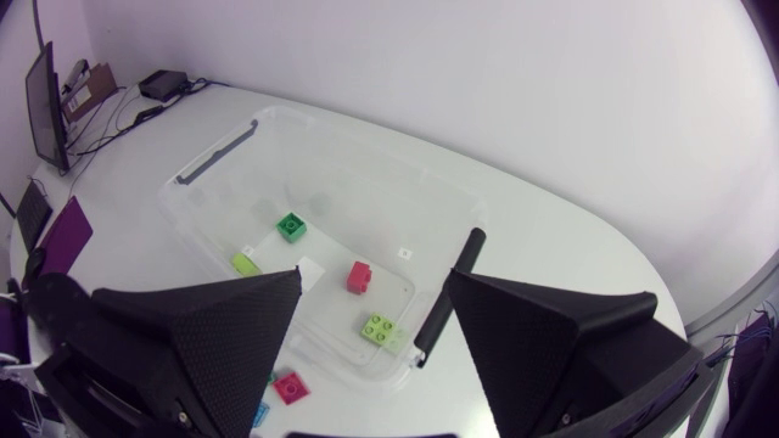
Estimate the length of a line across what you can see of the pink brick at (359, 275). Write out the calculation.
Actual size: about 4.0 cm
Opposite edges: (354, 292), (364, 262)
Apparent size = sqrt((364 - 354)^2 + (292 - 262)^2) = 32 px
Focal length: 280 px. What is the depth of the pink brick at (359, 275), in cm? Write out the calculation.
Depth = focal length * actual size / apparent size = 280 * 4.0 / 32 = 35.0 cm
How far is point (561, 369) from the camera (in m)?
0.041
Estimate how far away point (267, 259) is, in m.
0.371
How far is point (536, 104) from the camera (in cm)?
40.8
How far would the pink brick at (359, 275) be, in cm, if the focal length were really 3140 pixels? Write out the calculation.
Depth = focal length * actual size / apparent size = 3140 * 4.0 / 32 = 392.5 cm
